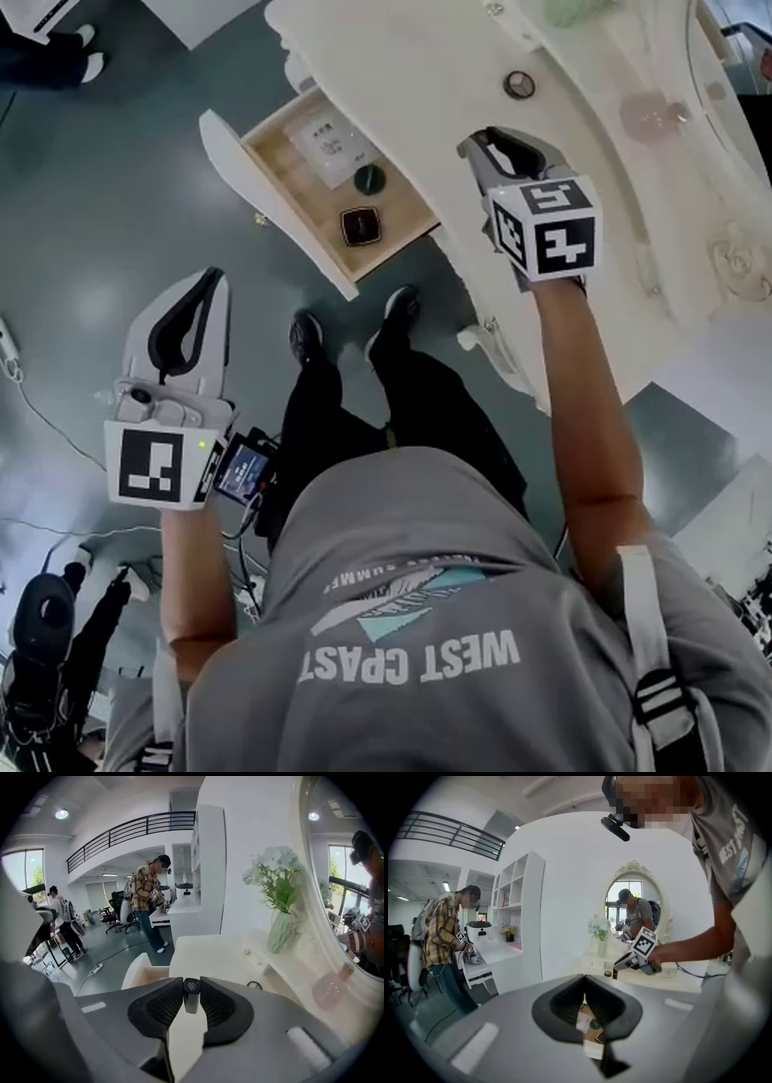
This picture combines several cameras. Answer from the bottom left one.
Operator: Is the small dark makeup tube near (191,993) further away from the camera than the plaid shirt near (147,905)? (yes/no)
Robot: No.
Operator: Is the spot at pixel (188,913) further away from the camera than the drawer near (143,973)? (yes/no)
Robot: Yes.
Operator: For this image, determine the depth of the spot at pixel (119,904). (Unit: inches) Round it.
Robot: 71 inches.
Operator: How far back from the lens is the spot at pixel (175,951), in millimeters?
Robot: 411 millimeters.
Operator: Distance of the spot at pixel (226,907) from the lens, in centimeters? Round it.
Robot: 87 centimeters.
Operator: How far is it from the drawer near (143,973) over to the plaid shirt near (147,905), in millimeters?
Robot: 1014 millimeters.
